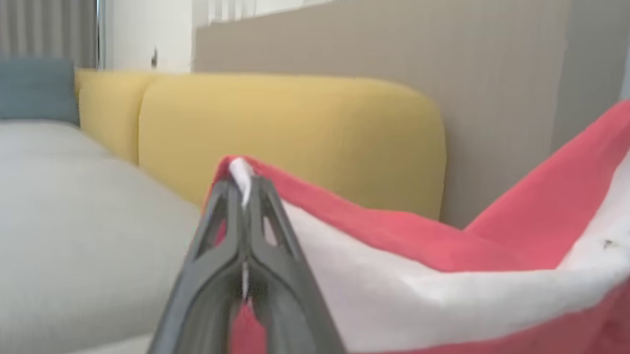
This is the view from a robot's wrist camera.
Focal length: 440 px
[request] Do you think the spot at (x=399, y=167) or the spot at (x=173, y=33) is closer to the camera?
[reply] the spot at (x=399, y=167)
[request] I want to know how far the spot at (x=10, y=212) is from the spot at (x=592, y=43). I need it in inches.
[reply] 46.4 inches
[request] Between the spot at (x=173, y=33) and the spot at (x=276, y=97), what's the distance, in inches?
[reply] 55.6 inches
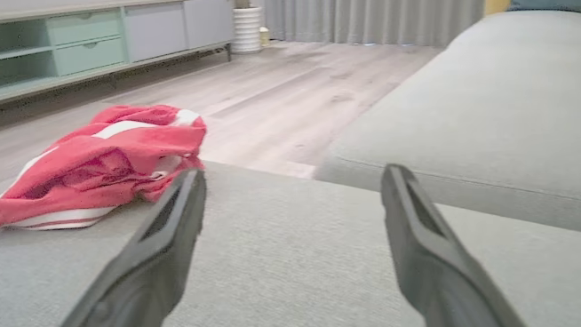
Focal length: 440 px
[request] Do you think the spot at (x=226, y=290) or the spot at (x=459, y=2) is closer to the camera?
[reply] the spot at (x=226, y=290)
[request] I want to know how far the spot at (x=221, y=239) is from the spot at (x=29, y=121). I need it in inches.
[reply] 84.2 inches
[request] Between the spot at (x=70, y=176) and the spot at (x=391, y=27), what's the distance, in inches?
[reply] 146.1 inches
